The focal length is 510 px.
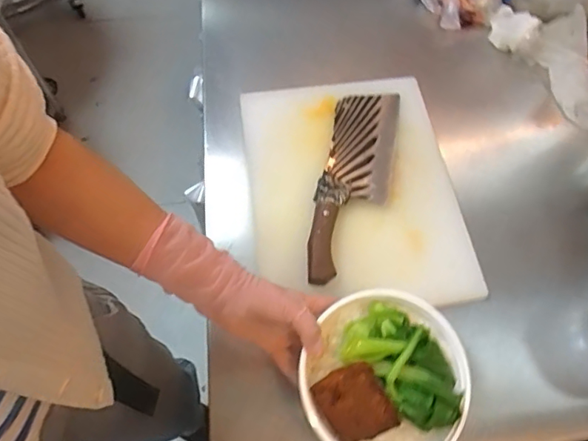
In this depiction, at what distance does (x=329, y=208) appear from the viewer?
2.076 ft

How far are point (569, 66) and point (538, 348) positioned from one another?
18.02 inches

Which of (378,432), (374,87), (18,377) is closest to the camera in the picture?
(18,377)

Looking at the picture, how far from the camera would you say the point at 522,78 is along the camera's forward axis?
81.0 cm

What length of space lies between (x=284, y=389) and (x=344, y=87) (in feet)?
1.389

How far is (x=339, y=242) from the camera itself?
25.49 inches

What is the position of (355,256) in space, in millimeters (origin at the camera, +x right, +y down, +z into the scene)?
(78, 45, 640)

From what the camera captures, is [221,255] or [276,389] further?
[276,389]

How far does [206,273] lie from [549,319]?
487 mm

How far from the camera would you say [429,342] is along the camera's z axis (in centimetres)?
49.8

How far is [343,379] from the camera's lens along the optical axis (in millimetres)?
474

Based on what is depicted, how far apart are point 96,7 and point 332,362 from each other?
6.552ft

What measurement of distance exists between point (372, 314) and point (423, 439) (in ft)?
0.410

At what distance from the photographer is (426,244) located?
634 mm

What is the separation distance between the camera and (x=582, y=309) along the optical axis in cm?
66.3

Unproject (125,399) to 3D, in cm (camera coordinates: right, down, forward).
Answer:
(-19.1, 20.5, 63.1)

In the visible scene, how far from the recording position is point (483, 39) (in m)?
0.825

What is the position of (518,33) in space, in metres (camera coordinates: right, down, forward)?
(0.367, -0.305, 0.783)

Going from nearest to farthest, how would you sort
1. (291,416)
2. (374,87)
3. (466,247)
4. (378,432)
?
1. (378,432)
2. (291,416)
3. (466,247)
4. (374,87)

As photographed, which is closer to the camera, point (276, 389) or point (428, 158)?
point (276, 389)

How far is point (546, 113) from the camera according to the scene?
0.787 metres

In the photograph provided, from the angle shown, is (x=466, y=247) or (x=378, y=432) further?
(x=466, y=247)

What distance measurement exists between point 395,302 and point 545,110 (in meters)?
0.481
